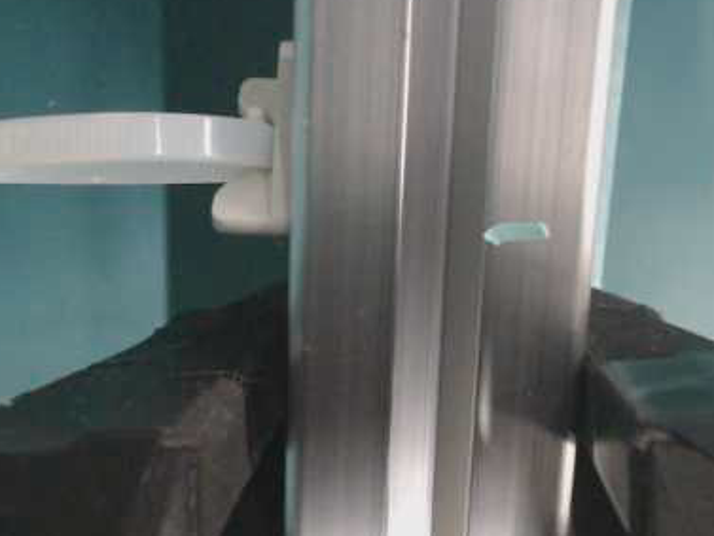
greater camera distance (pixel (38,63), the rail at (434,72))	Pixel (38,63).
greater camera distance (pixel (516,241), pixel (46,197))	Pixel (46,197).
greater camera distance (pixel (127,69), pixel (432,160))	Pixel (127,69).
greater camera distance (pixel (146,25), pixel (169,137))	Pixel (146,25).
